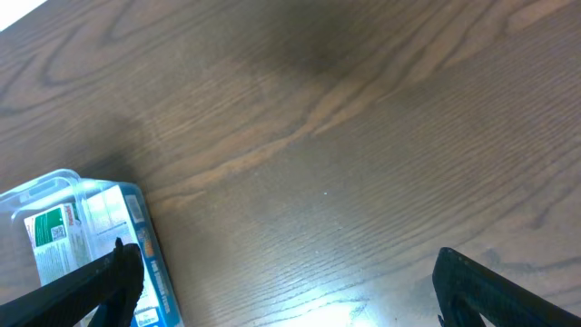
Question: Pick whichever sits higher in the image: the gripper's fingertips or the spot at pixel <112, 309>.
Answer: The gripper's fingertips are higher in the image.

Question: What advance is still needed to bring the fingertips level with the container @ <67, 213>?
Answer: About 7.4 in along the axis.

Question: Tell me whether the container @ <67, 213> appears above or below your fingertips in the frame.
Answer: The container @ <67, 213> appears above the fingertips in the frame.

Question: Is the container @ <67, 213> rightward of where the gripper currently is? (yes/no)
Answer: No

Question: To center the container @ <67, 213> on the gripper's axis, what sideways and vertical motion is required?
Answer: It's 9.3 in to the left and 4.2 in down in the gripper's frame.

